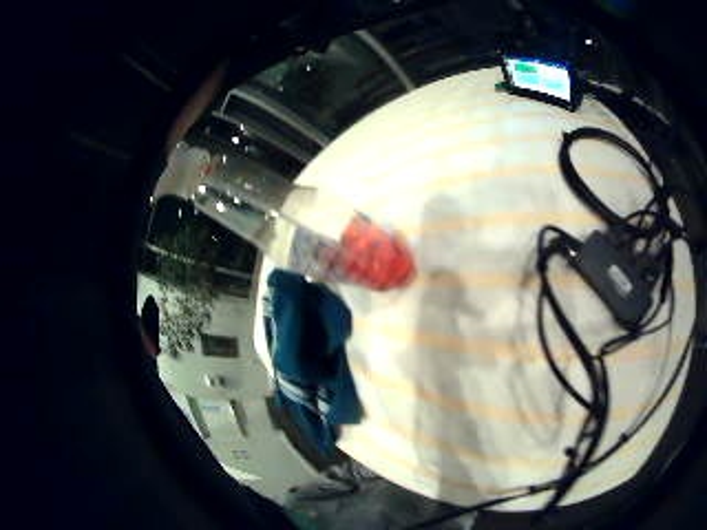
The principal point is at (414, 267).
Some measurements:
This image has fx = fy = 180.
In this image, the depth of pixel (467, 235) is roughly 19 cm.
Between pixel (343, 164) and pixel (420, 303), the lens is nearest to pixel (420, 303).
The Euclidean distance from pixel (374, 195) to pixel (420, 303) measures 20 cm.
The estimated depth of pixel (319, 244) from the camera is 11 cm.
